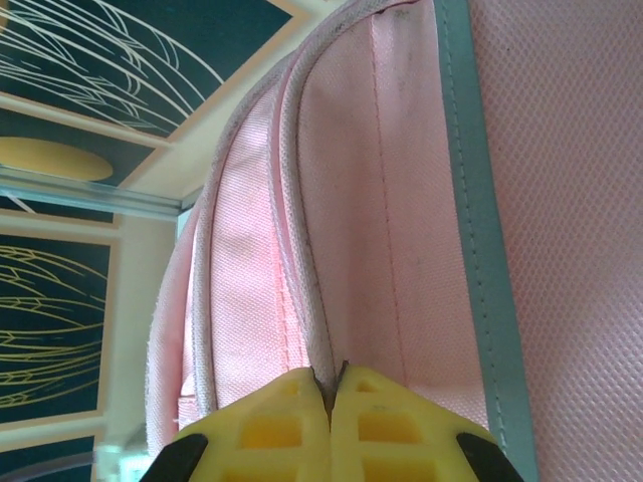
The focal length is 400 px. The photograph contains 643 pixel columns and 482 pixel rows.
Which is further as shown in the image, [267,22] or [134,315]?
[134,315]

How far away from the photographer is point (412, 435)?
0.068 metres

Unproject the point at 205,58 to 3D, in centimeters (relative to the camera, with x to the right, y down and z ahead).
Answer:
(-12.0, -19.3, 40.8)

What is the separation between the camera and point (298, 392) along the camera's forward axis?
78 millimetres

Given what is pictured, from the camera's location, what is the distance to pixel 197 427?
0.066 metres

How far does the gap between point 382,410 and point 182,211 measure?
2.662 ft

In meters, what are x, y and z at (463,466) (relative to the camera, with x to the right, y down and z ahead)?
(0.020, 0.030, 0.054)

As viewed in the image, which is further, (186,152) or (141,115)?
(186,152)

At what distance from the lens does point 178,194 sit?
0.808 m

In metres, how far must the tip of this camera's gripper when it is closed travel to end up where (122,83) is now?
0.472

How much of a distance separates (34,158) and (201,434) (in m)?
0.735

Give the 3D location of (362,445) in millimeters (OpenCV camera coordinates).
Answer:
(6, 30, 60)

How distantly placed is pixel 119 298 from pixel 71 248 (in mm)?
126

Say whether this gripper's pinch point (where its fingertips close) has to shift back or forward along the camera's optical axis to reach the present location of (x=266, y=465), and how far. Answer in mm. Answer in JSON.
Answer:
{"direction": "back", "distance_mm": 36}

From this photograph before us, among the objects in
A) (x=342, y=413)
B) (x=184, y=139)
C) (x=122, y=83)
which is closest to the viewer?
(x=342, y=413)

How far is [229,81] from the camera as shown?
44.4cm

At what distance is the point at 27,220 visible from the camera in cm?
69.3

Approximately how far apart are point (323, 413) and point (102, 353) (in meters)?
0.796

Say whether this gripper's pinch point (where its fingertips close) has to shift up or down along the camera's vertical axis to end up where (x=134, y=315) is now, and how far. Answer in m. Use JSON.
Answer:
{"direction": "down", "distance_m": 0.104}

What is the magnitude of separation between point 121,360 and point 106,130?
43.8 centimetres

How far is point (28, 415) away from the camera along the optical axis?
0.650 m

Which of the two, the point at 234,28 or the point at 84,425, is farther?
the point at 84,425

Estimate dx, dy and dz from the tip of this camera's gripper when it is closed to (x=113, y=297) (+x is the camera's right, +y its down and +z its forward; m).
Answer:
(-0.403, 0.067, 0.667)

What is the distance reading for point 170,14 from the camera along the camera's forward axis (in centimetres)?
35.0

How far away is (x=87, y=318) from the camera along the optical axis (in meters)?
0.728

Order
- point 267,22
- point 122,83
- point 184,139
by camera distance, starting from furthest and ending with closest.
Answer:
point 184,139 → point 122,83 → point 267,22

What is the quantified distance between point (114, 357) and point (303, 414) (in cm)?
79.8
